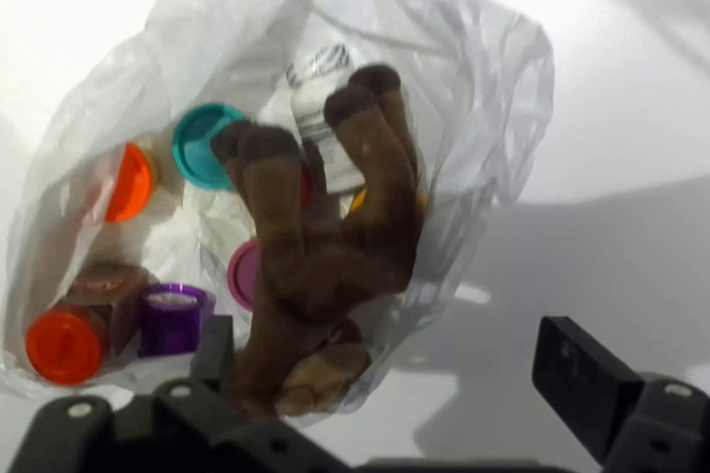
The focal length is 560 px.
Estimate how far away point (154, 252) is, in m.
0.407
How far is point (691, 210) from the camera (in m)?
0.397
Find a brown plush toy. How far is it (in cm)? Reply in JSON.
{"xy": [323, 278], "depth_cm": 27.0}
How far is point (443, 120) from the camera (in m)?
0.375
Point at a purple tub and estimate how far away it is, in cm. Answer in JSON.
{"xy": [172, 323], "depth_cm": 38.5}
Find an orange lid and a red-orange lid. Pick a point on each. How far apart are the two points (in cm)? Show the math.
Orange lid: pixel (132, 184), depth ≈ 34.5 cm
Red-orange lid: pixel (64, 346), depth ≈ 31.5 cm
Offset across the image ≈ 9.9 cm
Depth offset = 34.5 − 31.5 = 3.0 cm
Straight-line distance = √(offset across the image² + depth offset²) = √(9.9² + 3.0²) = 10.3 cm
